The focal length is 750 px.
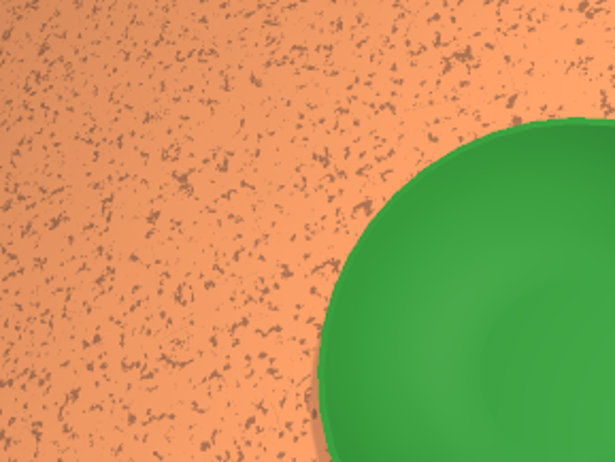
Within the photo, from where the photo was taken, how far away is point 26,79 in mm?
506

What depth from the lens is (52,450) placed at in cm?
39.2

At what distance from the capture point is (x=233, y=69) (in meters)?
0.428

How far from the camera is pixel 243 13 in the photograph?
44.0 cm

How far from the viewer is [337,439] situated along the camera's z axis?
274 mm

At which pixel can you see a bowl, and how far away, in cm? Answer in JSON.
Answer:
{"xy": [575, 371], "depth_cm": 27.7}

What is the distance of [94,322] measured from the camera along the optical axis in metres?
0.409

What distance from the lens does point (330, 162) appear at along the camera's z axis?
1.229ft
